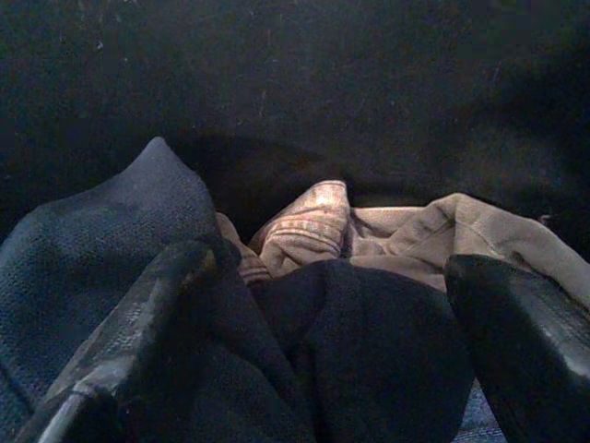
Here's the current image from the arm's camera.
**When you look at this picture and think about how far things are from the camera, which would you say is nearer, point x=163, y=63 or point x=126, y=264?
[1] point x=163, y=63
[2] point x=126, y=264**
2

**When you look at this picture and think about how far things are from the camera, which would you say is nearer, point x=482, y=182 or point x=225, y=377?
[1] point x=482, y=182
[2] point x=225, y=377**
2

**When you look at this picture and think about how far things are from the camera, which would you say is nearer, point x=332, y=111 or point x=493, y=305?
[1] point x=332, y=111
[2] point x=493, y=305**
2

**Distance of point x=280, y=124 from the lens?
[1] 6 cm
[2] 15 cm
[3] 4 cm
[4] 10 cm**
2

**How far is point x=280, y=124 located from point x=482, y=182?
[1] 9 cm
[2] 87 cm
[3] 41 cm
[4] 19 cm**
1

